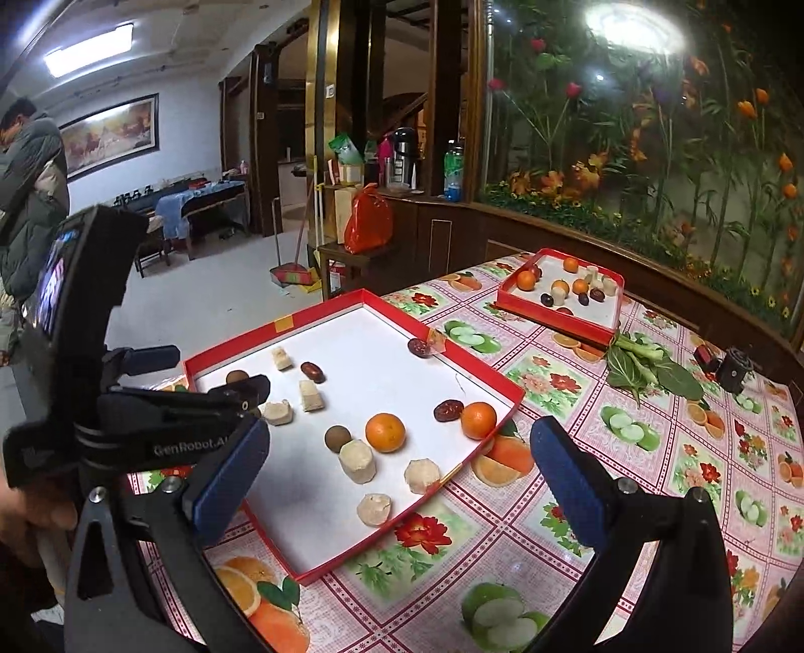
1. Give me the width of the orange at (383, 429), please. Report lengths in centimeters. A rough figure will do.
3 cm.
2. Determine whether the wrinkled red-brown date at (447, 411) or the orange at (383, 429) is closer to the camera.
The orange.
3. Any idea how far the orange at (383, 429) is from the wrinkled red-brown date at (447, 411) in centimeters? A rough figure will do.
7 cm.
